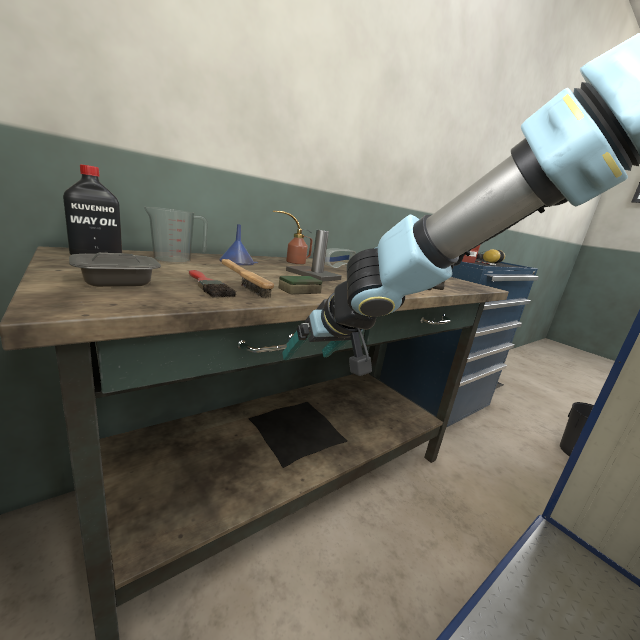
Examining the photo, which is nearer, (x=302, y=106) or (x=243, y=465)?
(x=243, y=465)

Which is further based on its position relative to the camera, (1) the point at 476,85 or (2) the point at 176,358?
(1) the point at 476,85

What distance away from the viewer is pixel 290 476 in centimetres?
105.5

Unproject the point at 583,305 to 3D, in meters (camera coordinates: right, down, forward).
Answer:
(3.151, -0.173, 3.734)

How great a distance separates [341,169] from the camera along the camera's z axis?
1.392 meters

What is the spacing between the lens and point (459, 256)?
344 millimetres

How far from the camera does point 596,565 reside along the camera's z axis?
3.257 feet

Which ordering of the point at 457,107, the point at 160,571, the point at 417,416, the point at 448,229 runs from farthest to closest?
1. the point at 457,107
2. the point at 417,416
3. the point at 160,571
4. the point at 448,229

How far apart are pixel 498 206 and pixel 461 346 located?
4.036ft

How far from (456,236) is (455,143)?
6.125 ft

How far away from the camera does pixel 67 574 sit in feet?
2.997

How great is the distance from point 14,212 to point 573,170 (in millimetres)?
1183

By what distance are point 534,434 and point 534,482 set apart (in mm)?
488

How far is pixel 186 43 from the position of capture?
0.930 metres

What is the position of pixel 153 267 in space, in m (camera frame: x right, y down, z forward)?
(-0.333, -0.105, 0.625)

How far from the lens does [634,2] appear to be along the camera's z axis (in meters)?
2.445

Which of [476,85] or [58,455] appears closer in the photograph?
[58,455]

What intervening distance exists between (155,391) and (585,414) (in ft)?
7.576

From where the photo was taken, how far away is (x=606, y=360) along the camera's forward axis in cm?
352.6

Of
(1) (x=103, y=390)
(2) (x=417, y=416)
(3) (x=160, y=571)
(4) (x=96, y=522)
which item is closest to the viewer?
(1) (x=103, y=390)

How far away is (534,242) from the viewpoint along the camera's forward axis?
2.877 meters

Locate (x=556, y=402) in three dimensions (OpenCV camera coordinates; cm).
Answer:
(180.1, 62.8, 237.8)

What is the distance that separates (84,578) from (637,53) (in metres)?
1.466
